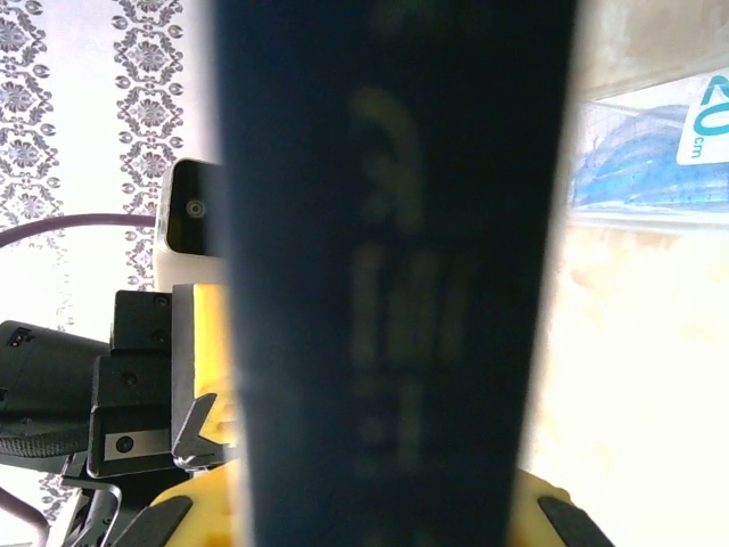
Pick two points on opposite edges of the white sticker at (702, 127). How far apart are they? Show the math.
Actual span: about 3.8 cm
Edge pixels: (702, 90), (702, 163)
Span in pixels = 163 - 90 = 73 px
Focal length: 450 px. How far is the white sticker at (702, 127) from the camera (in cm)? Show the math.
Depth = focal length * actual span / span in pixels = 450 * 3.8 / 73 = 23.4 cm
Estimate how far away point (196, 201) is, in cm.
19.6
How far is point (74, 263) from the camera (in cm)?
54.7
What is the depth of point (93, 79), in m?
0.490
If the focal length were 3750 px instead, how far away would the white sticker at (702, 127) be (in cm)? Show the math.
Depth = focal length * actual span / span in pixels = 3750 * 3.8 / 73 = 195.2 cm
